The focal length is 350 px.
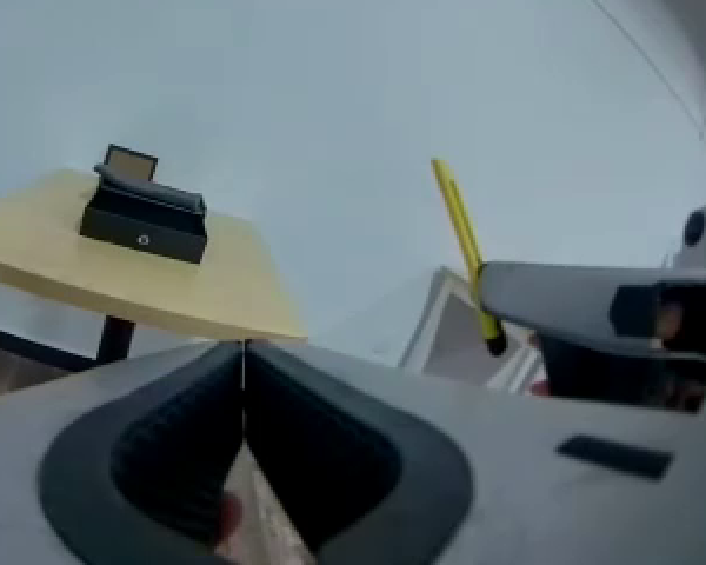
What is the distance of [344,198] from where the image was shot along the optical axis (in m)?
1.15

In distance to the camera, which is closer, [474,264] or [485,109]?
[474,264]

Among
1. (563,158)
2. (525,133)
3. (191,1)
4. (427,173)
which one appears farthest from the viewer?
(563,158)

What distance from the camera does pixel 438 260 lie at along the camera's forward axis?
1443 millimetres

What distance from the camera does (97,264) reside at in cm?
46.5

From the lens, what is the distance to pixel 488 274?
17.7cm

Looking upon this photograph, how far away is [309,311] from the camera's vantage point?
4.226 feet

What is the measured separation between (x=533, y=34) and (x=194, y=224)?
150.1 centimetres

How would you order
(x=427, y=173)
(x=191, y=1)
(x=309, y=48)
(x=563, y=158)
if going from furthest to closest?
(x=563, y=158)
(x=427, y=173)
(x=309, y=48)
(x=191, y=1)

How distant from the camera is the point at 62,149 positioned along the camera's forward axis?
0.71 m

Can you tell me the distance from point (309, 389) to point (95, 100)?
1030 millimetres

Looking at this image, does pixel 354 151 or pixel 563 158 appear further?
pixel 563 158

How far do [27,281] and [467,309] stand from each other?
4.818 feet

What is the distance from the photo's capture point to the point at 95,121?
0.72 metres

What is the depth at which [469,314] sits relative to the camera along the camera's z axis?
1549 mm

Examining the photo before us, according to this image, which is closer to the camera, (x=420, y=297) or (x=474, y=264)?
(x=474, y=264)

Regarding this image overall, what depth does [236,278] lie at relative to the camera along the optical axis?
2.162 feet

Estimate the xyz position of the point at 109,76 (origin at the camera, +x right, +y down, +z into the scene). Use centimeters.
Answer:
(-63.9, -52.9, 68.2)

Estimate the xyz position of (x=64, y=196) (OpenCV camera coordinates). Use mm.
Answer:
(-621, -151, 594)

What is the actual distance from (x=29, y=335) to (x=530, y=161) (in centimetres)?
202.5

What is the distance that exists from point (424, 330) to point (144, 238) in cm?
120.9

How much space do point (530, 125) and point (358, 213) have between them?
33.53 inches

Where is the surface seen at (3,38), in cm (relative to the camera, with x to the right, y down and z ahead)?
(-92.1, -60.4, 48.5)
